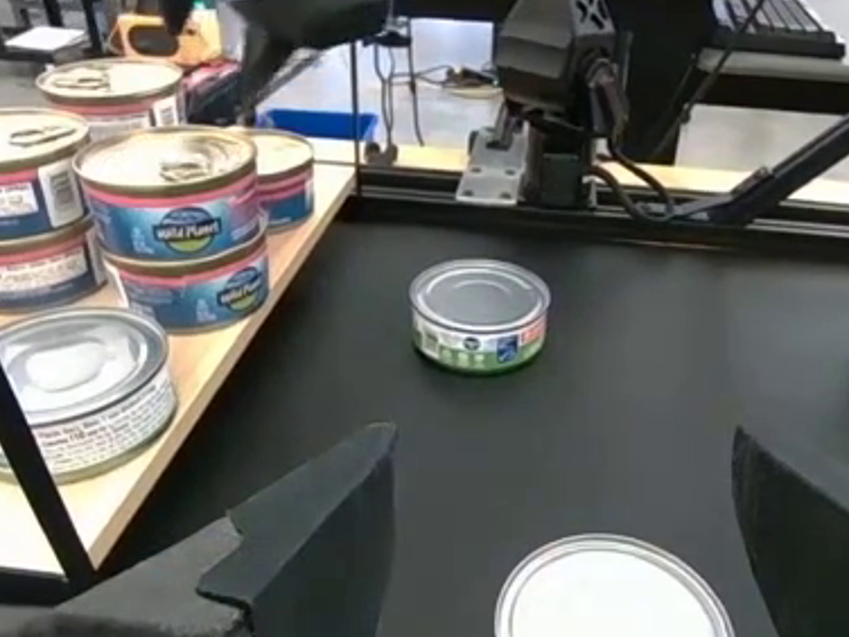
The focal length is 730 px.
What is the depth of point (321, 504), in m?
0.078
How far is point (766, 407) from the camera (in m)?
0.424
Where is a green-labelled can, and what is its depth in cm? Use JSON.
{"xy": [477, 299], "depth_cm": 44.8}
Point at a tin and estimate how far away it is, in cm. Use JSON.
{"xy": [613, 624], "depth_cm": 26.4}
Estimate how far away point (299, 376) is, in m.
0.431
